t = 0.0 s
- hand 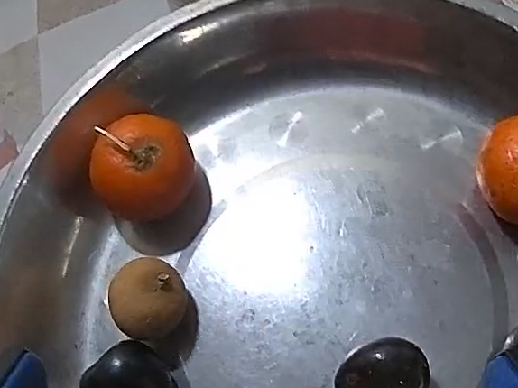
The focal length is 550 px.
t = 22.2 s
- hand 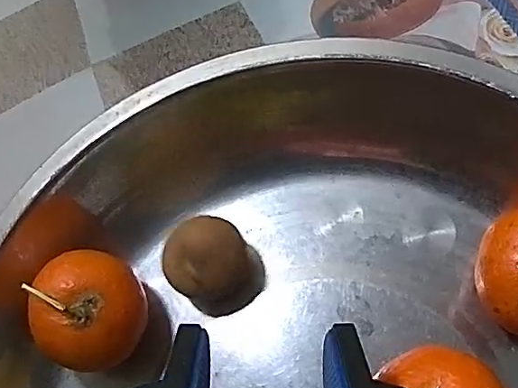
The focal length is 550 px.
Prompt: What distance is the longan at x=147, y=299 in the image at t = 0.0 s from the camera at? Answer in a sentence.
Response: The longan at x=147, y=299 in the image at t = 0.0 s sits about 16.7 cm away.

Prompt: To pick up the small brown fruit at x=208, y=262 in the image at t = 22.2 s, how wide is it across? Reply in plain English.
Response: The small brown fruit at x=208, y=262 in the image at t = 22.2 s: about 2.6 cm.

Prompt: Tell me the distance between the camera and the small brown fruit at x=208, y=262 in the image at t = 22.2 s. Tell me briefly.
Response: Roughly 15.9 cm from the viewpoint.

